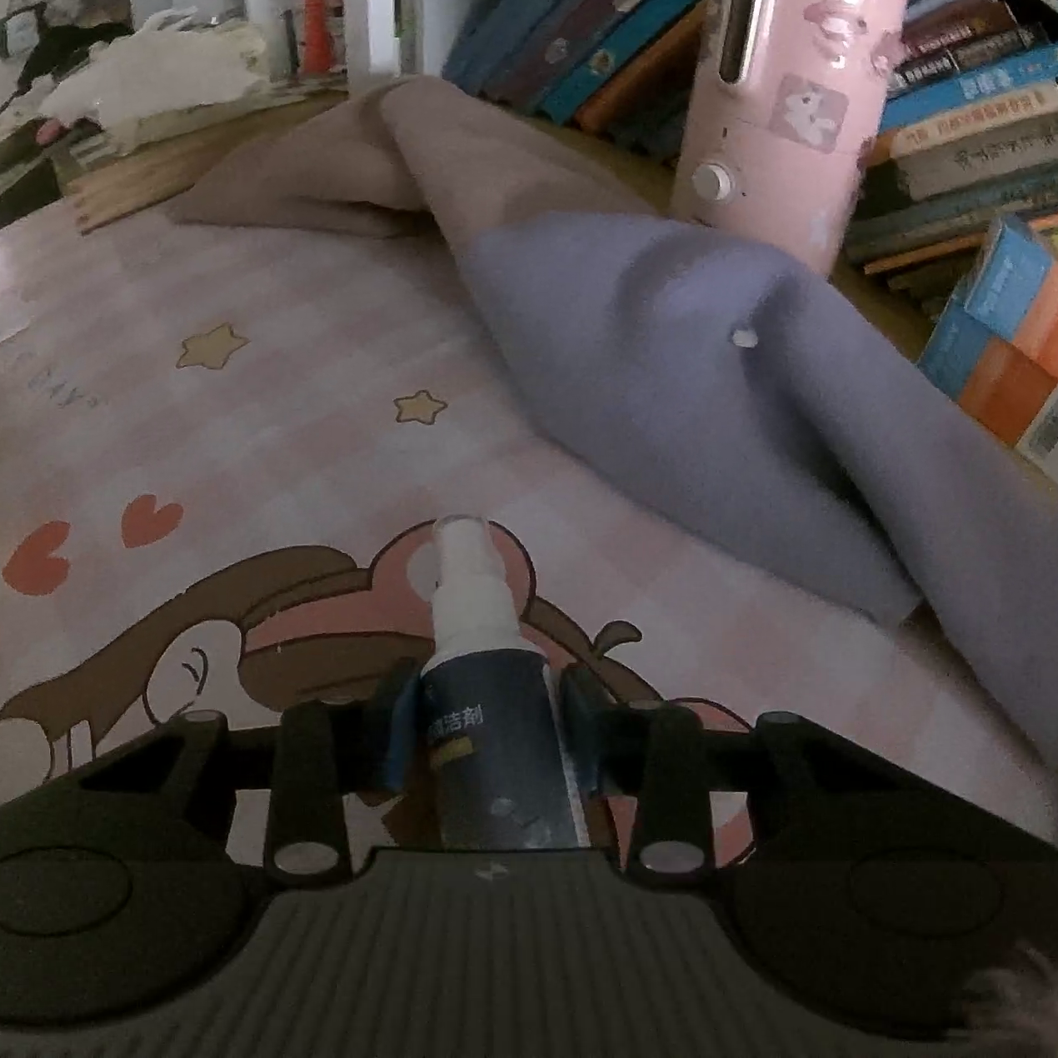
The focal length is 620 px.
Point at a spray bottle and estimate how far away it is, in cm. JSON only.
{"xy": [506, 792], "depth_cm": 10.7}
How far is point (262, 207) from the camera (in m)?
0.313
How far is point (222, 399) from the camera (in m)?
0.237
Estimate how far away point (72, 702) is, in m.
0.156
